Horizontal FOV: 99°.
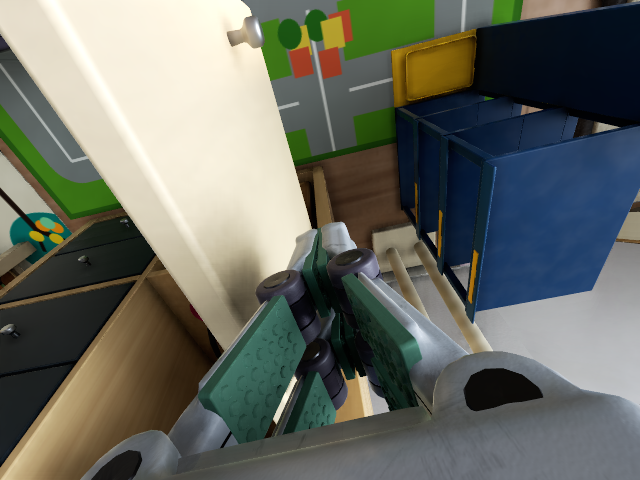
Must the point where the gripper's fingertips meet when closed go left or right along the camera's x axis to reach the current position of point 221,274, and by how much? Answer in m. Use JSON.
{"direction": "left", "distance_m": 0.046}

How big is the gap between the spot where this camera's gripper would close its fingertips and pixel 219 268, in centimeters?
5.2

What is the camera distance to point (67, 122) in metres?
0.070

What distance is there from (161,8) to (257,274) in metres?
0.117

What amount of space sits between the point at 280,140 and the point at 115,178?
0.277 m

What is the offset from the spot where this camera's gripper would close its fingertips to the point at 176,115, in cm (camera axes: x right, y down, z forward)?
(-5.9, -6.6, -2.9)

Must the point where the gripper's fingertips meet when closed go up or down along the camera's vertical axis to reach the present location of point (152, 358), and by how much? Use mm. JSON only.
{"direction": "down", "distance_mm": 199}

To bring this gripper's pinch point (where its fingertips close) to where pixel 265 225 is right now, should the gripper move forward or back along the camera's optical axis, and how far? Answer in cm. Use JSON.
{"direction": "forward", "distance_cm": 5.7}

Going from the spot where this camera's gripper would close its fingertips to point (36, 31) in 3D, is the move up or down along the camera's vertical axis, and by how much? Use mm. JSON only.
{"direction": "up", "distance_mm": 67}

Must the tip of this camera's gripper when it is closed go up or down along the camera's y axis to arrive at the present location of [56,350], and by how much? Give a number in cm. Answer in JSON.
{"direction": "down", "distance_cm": 14.8}

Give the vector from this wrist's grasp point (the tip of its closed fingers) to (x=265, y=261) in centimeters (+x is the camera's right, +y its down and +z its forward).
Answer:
(-4.1, -0.8, 4.0)

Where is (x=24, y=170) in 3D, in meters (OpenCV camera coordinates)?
(-0.852, -0.200, 0.794)

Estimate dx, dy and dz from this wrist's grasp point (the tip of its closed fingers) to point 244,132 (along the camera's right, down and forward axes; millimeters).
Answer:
(-57, -92, 55)

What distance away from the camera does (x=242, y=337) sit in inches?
2.63

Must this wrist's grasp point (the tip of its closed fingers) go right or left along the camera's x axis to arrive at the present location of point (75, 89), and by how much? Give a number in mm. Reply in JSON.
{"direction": "left", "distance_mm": 66}

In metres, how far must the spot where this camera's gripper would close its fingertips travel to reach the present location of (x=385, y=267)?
0.938

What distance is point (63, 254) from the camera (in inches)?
28.20

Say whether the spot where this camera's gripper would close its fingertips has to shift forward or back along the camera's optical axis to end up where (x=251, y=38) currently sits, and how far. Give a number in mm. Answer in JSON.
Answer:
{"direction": "forward", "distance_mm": 61}

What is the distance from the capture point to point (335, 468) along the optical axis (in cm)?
3.0
